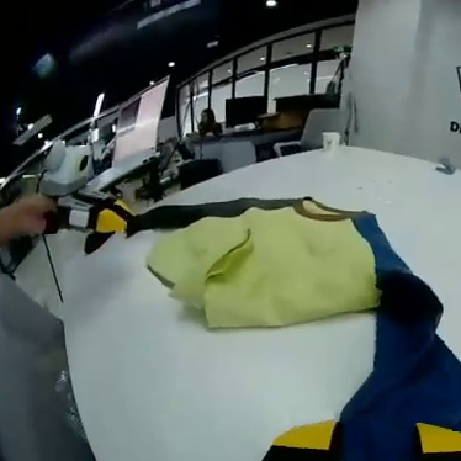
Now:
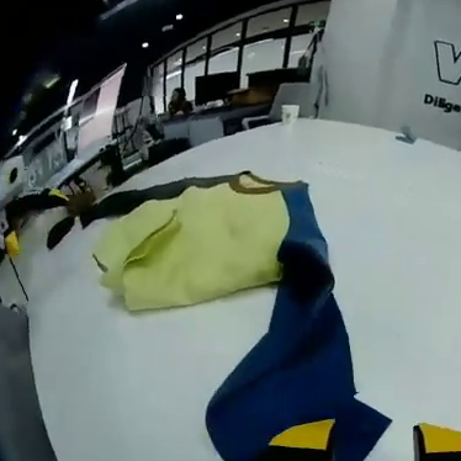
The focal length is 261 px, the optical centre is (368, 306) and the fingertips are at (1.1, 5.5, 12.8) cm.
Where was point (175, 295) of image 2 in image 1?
[264, 314]
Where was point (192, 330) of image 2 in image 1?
[293, 352]
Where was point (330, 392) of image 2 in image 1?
[450, 418]
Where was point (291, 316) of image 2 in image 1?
[399, 343]
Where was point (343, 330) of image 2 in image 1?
[454, 361]
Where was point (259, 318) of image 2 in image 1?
[364, 342]
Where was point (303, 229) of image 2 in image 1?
[387, 259]
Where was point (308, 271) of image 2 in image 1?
[412, 300]
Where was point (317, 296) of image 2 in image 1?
[427, 325]
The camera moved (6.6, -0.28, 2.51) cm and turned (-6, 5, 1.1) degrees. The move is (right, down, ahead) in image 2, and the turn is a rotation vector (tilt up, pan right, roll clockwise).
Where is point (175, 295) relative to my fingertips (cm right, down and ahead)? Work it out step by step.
In image 1: (264, 314)
Lens distortion: too large to triangulate
Depth ≈ 20.0 cm
Right of the camera ≈ -18.4 cm
Down from the camera ≈ -1.1 cm
Offset = (right, down, depth) − fingertips = (-18.4, -1.1, 20.0) − (1.1, 5.5, 12.8) = (-19.5, -6.6, 7.2) cm
Between the fingers? no
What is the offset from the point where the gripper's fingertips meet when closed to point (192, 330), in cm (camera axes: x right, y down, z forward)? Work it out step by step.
In image 1: (293, 352)
Lens distortion: too large to triangulate
Depth ≈ 18.1 cm
Right of the camera ≈ -14.6 cm
Down from the camera ≈ 2.1 cm
Offset = (right, down, depth) − fingertips = (-14.6, 2.1, 18.1) − (1.1, 5.5, 12.8) = (-15.7, -3.4, 5.3) cm
Between the fingers? no
